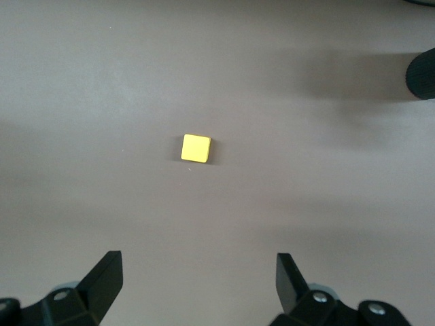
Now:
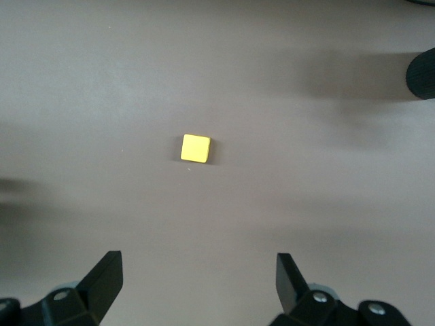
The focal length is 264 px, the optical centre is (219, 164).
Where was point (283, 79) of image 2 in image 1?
[283, 80]
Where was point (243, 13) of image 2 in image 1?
[243, 13]
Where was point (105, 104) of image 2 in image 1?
[105, 105]
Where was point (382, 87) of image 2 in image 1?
[382, 88]
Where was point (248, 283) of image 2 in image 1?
[248, 283]
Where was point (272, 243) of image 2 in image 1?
[272, 243]
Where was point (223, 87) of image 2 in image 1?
[223, 88]
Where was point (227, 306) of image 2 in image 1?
[227, 306]
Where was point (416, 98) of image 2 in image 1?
[416, 98]
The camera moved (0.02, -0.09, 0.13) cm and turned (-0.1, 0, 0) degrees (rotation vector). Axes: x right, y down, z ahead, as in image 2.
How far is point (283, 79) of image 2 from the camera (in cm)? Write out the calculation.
Match in image 1: (283, 80)
Lens distortion: small
With the camera's turn undone = (283, 80) rotated by (0.1, 0, 0) degrees = (283, 79)
Disparity in x = 283 - 283 = 0 px, too small to triangulate
Estimated depth ~ 54.2 cm
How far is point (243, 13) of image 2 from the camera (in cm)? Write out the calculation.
Match in image 1: (243, 13)
Lens distortion: small
With the camera's turn undone = (243, 13) rotated by (0.1, 0, 0) degrees = (243, 12)
Disparity in y = 12 - 13 = -1 px, too small to triangulate
Estimated depth ~ 52.9 cm
